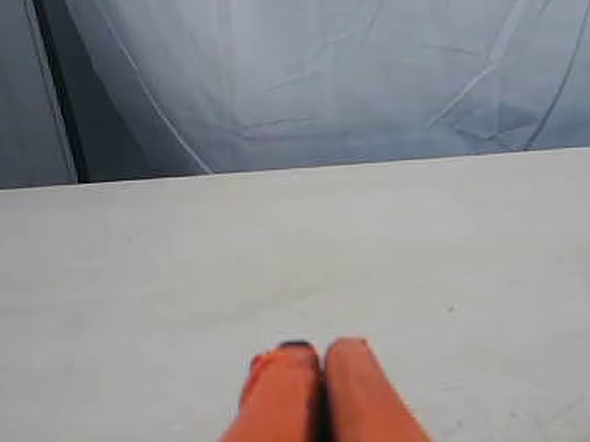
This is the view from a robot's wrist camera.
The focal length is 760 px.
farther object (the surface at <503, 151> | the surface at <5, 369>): surface at <503, 151>
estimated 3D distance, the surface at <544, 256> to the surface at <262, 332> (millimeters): 217
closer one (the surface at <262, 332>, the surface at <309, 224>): surface at <262, 332>
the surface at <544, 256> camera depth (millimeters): 560
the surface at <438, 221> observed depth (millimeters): 623
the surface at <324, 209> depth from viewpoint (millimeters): 662
